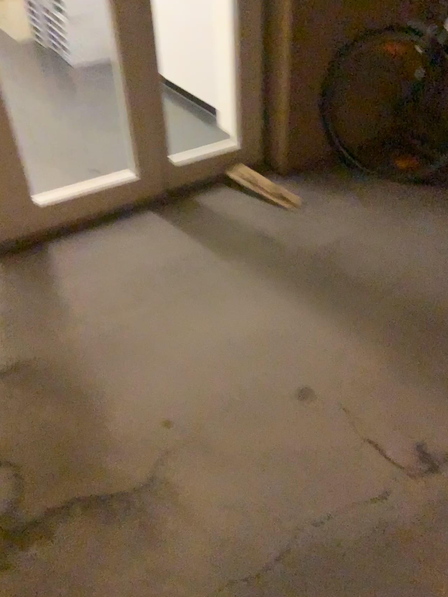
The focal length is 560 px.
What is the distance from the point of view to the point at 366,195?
2.59m

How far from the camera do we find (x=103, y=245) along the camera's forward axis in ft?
7.47

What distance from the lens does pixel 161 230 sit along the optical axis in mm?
2319

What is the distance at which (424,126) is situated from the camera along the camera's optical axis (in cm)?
300

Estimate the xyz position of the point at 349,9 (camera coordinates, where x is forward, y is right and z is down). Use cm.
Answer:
(245, 55, -125)

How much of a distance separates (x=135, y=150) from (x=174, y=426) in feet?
4.40

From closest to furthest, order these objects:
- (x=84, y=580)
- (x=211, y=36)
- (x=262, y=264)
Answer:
1. (x=84, y=580)
2. (x=262, y=264)
3. (x=211, y=36)

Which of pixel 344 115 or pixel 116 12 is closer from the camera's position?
pixel 116 12

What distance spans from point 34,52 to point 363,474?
12.6 feet

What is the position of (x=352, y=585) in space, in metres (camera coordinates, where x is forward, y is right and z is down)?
(1.27, 0.29, 0.65)

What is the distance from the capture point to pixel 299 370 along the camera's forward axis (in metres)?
1.76

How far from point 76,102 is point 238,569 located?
290 cm

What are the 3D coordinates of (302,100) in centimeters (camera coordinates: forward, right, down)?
(260, 36, -91)

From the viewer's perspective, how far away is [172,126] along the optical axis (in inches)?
133

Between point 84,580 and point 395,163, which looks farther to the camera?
point 395,163

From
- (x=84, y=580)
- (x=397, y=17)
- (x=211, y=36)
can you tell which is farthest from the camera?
(x=211, y=36)

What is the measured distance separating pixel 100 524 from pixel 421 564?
2.58 feet

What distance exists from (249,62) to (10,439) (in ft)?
6.87

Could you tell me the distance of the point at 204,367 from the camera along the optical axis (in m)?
1.79

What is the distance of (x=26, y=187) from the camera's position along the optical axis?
228cm

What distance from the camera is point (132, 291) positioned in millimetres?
2077

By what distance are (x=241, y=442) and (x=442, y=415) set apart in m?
0.61

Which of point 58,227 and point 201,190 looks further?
point 201,190
